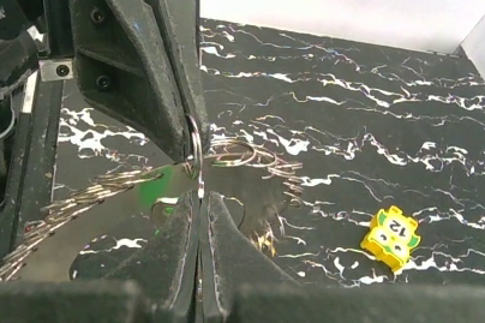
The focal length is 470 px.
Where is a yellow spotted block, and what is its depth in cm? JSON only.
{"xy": [390, 239], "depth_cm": 52.9}
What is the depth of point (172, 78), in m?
0.169
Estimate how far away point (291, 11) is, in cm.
79.4
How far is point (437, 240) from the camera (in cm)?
57.1
